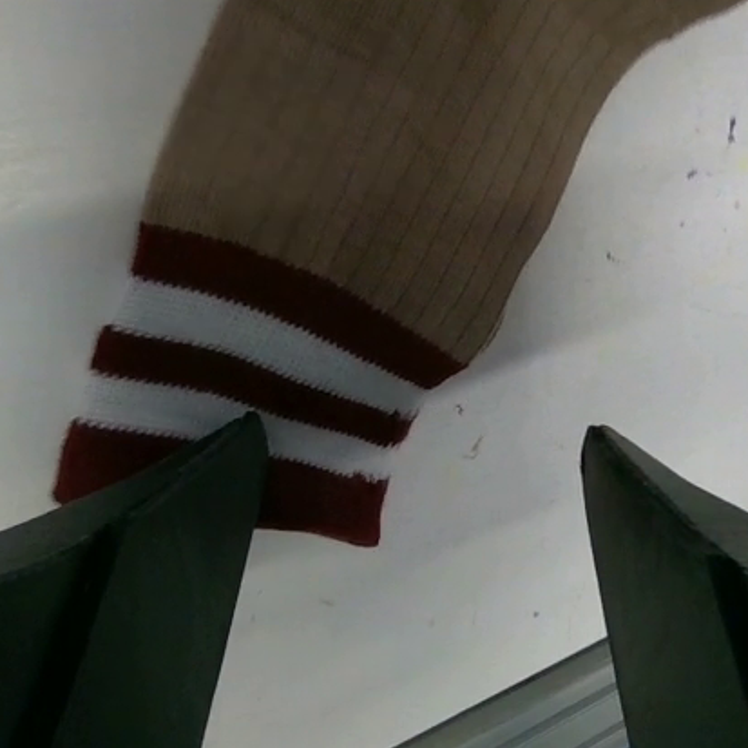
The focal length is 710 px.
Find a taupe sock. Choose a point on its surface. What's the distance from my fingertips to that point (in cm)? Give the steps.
Where the fingertips would meet: pixel (422, 438), depth ~ 14.9 cm
Taupe sock: pixel (406, 73), depth ~ 13.9 cm
Ahead = object depth - fingertip depth = 13.9 - 14.9 = -1.0 cm
Right of the fingertips ~ -0.3 cm
Down from the fingertips ~ -7.3 cm
Total distance = sqrt(ahead**2 + right**2 + down**2) = sqrt((-1.0)**2 + (-0.3)**2 + (-7.3)**2) = 7.4 cm
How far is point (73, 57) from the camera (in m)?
0.116
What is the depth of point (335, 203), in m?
0.143
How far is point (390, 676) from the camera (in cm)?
21.9
